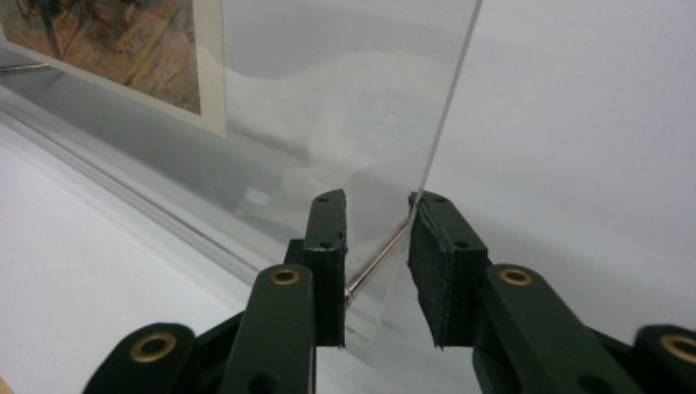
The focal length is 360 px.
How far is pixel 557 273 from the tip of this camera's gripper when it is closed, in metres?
0.091

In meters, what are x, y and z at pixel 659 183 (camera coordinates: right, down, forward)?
(0.148, -0.006, 0.168)

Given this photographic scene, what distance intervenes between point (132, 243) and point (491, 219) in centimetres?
17.8

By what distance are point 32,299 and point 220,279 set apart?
9.1 cm

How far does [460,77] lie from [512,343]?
20.2 centimetres

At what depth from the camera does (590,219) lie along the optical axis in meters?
0.161

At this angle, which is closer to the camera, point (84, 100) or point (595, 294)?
point (595, 294)

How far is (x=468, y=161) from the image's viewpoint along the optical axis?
18.7 cm

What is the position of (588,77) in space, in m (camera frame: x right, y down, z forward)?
(0.146, -0.072, 0.215)

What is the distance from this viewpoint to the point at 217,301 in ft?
0.521

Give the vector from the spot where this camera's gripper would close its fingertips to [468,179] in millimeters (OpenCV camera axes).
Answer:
(53, -15, 68)

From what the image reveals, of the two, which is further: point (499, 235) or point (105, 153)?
point (105, 153)

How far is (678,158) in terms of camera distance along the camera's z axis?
0.174 m

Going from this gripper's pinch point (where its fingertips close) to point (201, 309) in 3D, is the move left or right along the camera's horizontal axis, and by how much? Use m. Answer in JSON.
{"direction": "left", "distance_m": 0.074}

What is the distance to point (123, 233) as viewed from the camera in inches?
7.26

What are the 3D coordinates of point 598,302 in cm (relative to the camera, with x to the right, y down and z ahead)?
(10.0, 4.2, 14.1)

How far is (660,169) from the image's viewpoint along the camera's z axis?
0.564 ft

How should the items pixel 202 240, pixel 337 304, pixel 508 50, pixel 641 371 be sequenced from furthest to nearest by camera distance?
pixel 508 50 > pixel 202 240 > pixel 337 304 > pixel 641 371

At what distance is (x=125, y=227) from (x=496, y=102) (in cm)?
21.9

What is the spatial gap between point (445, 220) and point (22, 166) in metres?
0.266

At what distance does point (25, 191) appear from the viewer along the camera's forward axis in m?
0.209

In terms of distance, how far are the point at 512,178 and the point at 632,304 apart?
7.1 centimetres

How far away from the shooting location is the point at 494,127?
0.199m

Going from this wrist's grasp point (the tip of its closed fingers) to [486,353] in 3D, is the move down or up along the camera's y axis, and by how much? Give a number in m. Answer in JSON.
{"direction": "down", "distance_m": 0.024}

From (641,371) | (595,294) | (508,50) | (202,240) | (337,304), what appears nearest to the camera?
(641,371)

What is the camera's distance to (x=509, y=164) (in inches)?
7.22
